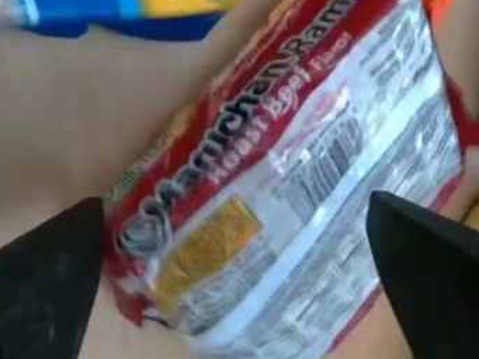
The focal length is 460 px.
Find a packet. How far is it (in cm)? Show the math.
Location: (322, 124)
Edge pixels: (168, 325), (432, 41)
Apparent size = √((432 - 168)² + (325 - 41)²) = 388 px
Actual size ≈ 11.4 cm
Depth = focal length · actual size / apparent size = 460 · 11.4 / 388 = 13.5 cm
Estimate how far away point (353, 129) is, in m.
0.129
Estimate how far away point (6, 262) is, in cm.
7.2
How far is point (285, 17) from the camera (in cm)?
13.3
